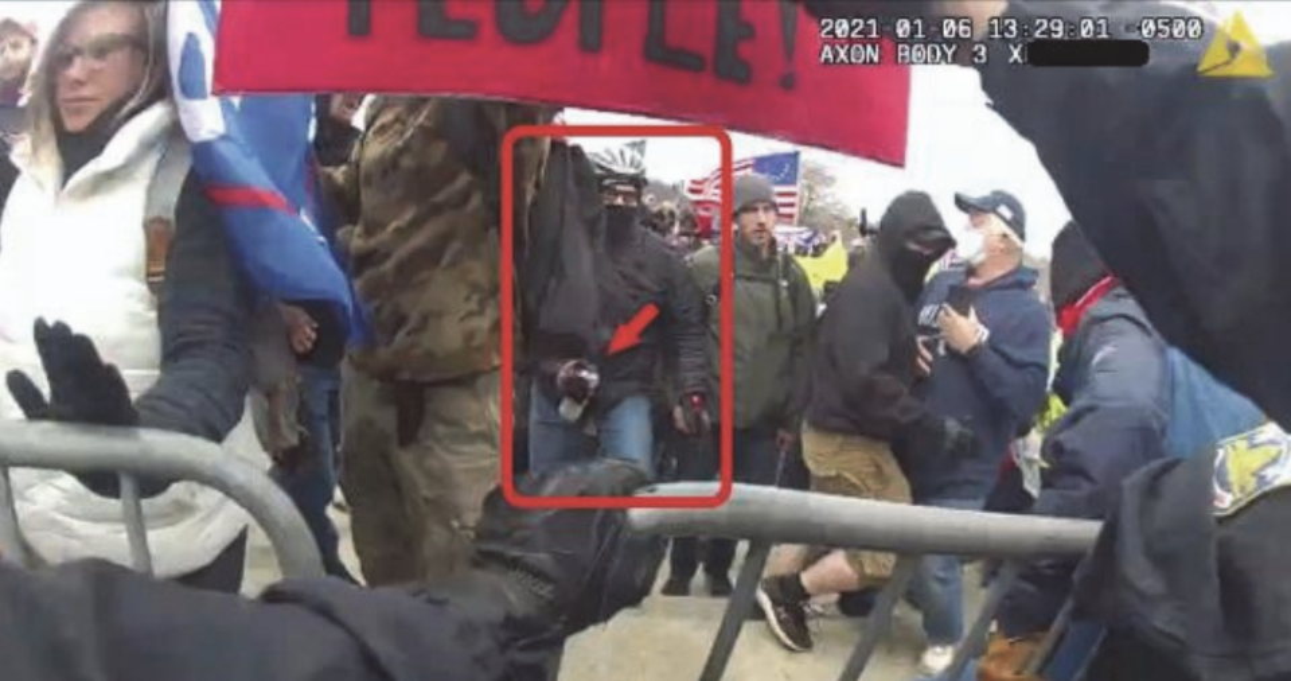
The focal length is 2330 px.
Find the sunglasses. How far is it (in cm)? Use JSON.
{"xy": [96, 51], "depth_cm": 340.9}
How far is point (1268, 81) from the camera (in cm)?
276.4
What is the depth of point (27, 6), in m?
3.21
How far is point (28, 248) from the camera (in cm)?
340.4
